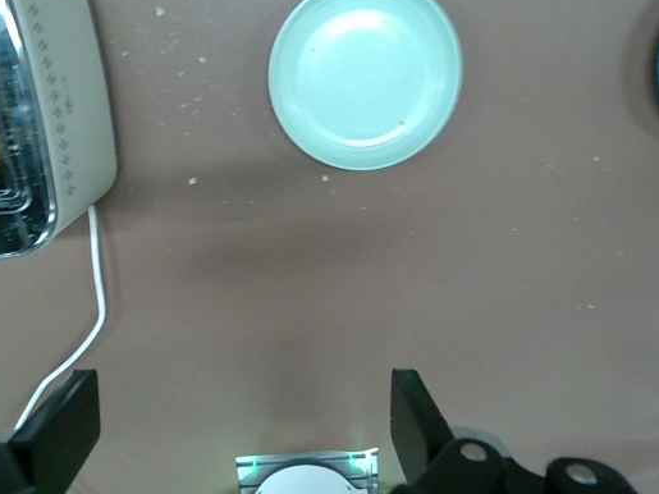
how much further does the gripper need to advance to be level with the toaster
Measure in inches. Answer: 8.5
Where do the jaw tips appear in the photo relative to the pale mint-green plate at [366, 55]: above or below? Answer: below
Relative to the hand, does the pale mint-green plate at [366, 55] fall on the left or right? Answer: right
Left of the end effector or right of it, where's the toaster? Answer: left
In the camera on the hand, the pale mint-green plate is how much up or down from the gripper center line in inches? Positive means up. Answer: 6.9
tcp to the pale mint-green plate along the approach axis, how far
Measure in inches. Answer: 14.9
